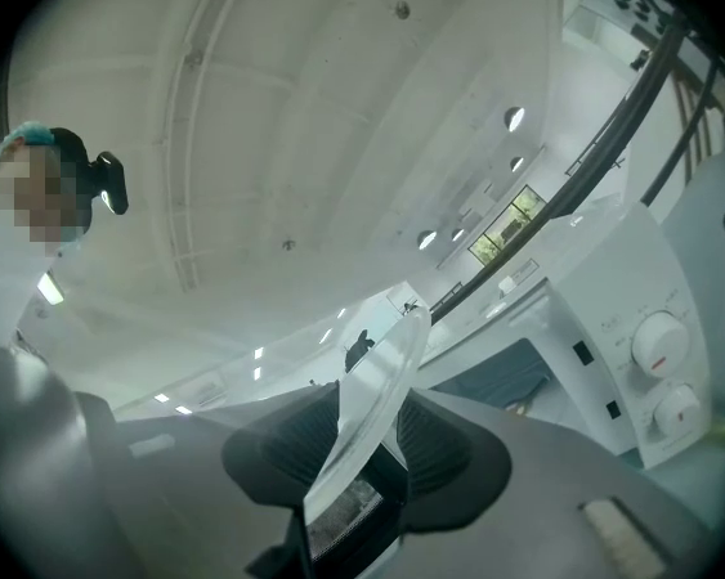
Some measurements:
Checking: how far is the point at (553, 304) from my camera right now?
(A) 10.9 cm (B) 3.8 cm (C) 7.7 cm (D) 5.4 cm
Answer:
(A) 10.9 cm
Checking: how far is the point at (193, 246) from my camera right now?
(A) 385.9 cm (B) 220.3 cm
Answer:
(B) 220.3 cm
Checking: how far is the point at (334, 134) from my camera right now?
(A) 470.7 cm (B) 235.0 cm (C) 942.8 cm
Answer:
(B) 235.0 cm
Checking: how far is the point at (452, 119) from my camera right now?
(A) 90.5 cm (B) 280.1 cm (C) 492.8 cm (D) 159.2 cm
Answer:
(B) 280.1 cm
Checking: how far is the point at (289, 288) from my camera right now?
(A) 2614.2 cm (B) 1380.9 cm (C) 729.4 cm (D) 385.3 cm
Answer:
(D) 385.3 cm
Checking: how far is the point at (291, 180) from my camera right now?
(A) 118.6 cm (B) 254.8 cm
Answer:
(B) 254.8 cm
